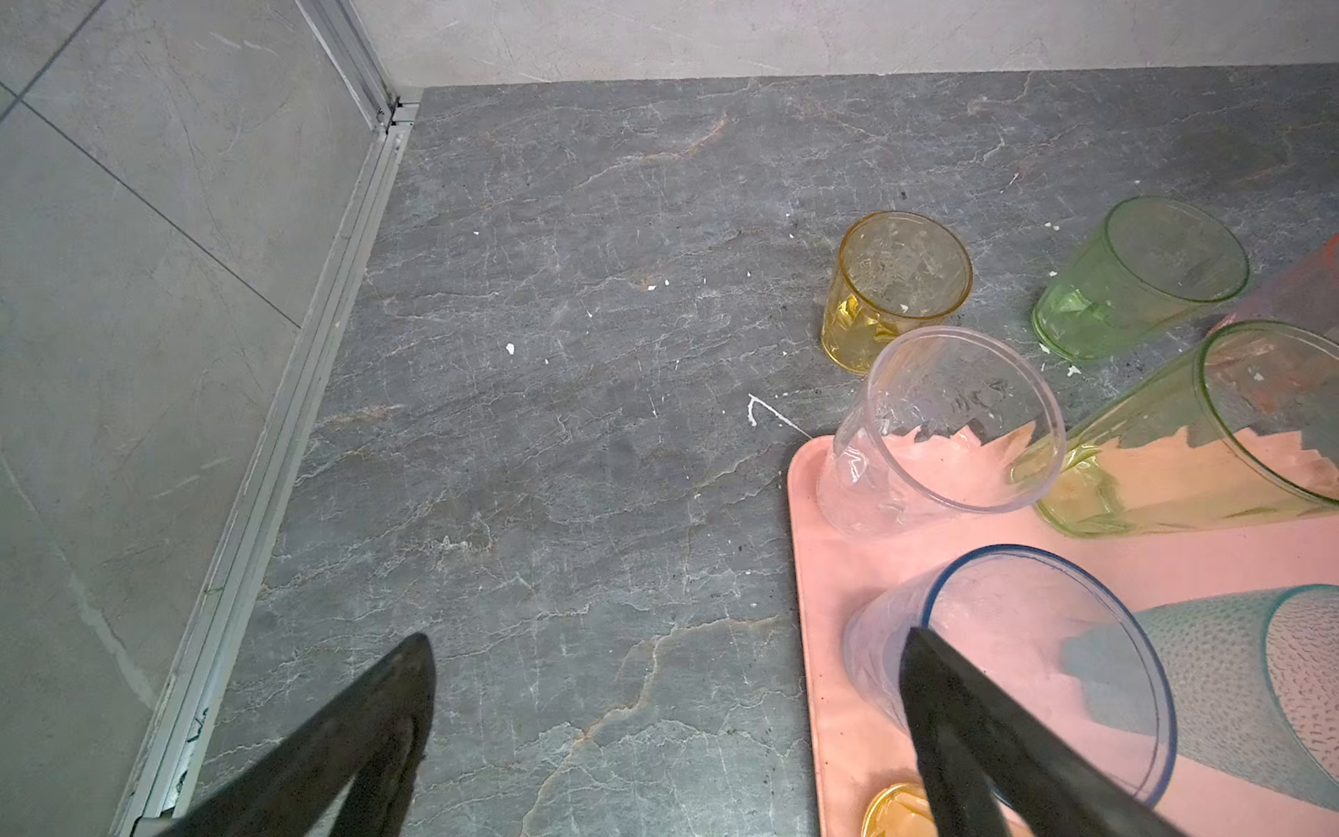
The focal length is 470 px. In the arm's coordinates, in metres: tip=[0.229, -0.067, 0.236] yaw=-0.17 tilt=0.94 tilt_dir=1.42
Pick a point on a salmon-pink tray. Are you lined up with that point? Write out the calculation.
Salmon-pink tray: at (1160, 568)
Where the gripper would land, going straight down: (673, 661)
Error right in the picture ≈ 0.321 m
Error up in the picture ≈ 0.047 m
Picture right, in the arm's axes = (cos(yaw), sin(yaw)) = (cos(-0.17), sin(-0.17)) = (0.986, -0.169)
Picture up, in the arm's axes = (-sin(yaw), cos(yaw)) = (0.169, 0.986)
Move = error right * picture right + error up * picture up = 0.321 * (0.986, -0.169) + 0.047 * (0.169, 0.986) = (0.324, -0.008) m
Goal = tip + move = (0.229, -0.067) + (0.324, -0.008) = (0.553, -0.075) m
Distance to move = sqrt(0.324^2 + (-0.008)^2) = 0.324 m
Lined up (within 0.02 m)? 0.324 >= 0.02, so no
